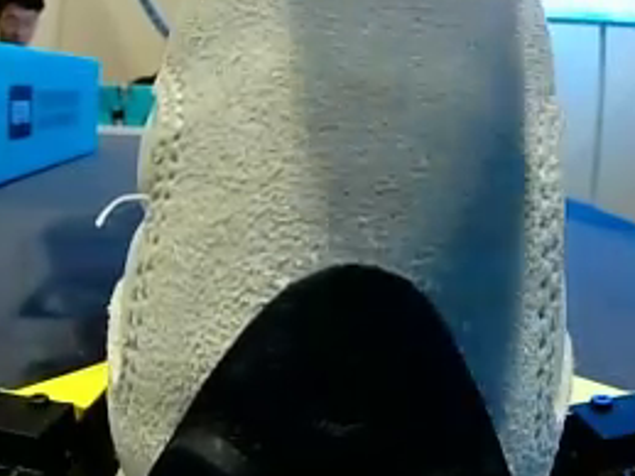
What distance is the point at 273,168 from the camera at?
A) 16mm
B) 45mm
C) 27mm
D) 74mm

D

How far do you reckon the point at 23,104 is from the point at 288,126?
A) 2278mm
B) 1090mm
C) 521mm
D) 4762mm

C

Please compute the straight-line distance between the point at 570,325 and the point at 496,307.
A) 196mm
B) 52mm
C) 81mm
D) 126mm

A

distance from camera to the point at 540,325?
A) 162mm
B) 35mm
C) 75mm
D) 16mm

C

